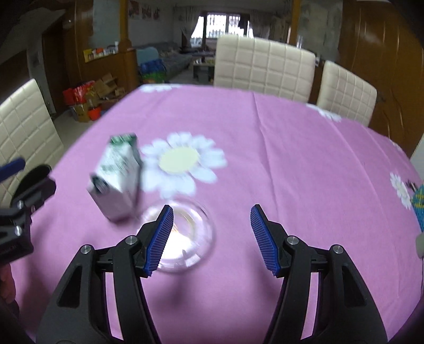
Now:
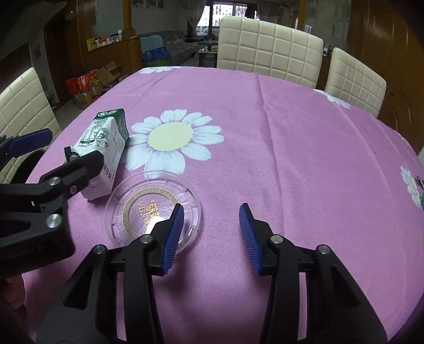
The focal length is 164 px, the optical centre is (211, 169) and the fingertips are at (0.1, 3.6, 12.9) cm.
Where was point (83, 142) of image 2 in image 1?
[106, 169]
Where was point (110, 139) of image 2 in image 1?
[129, 165]
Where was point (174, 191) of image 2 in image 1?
[188, 209]
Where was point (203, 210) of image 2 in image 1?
[214, 225]
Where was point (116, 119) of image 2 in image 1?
[131, 145]
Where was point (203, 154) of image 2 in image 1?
[210, 177]
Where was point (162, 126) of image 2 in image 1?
[172, 151]
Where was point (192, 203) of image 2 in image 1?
[205, 219]
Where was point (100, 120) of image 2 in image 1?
[116, 145]
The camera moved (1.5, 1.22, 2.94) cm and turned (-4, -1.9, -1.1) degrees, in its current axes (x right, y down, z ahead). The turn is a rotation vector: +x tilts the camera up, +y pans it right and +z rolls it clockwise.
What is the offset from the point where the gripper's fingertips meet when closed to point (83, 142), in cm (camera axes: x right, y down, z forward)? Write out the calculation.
Same point in image 1: (106, 169)
Lens distortion: too large to triangulate
Depth by eye ≈ 11.9 cm
Right of the camera ≈ -12.1 cm
Down from the camera ≈ -2.6 cm
From the fingertips = (right, down, depth) - fingertips = (-12.1, -2.6, 11.9) - (0.1, 3.6, 12.9) = (-12.2, -6.2, -1.0) cm
Is that point where the fingertips would close? no
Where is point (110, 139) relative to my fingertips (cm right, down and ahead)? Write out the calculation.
Same point in image 1: (129, 165)
Lens distortion: too large to triangulate
Depth by eye ≈ 14.0 cm
Right of the camera ≈ -10.1 cm
Down from the camera ≈ -3.1 cm
From the fingertips = (right, down, depth) - fingertips = (-10.1, -3.1, 14.0) - (0.1, 3.6, 12.9) = (-10.2, -6.7, 1.1) cm
Is that point where the fingertips would close? no
